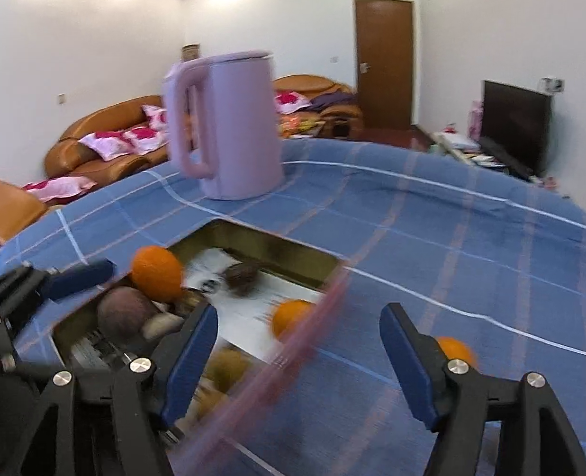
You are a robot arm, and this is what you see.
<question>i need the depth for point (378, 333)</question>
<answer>0.210 m</answer>
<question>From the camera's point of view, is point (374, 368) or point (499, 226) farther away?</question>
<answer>Point (499, 226)</answer>
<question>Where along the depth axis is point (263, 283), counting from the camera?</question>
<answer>0.265 m</answer>
